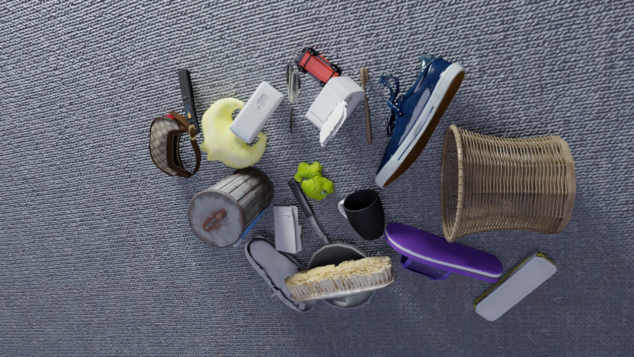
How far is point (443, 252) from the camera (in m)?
0.988
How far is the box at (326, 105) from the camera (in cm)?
90.9
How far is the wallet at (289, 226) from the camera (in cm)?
110.8
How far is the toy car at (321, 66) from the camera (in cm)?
95.2
